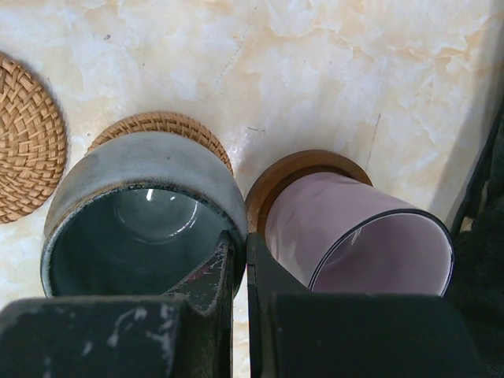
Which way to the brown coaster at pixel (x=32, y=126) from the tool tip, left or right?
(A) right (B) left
(B)
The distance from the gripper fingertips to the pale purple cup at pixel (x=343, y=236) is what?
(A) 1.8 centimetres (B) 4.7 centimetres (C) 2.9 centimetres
(B)
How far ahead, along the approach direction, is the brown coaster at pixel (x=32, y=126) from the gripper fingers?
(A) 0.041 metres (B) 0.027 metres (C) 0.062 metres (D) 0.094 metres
(C)
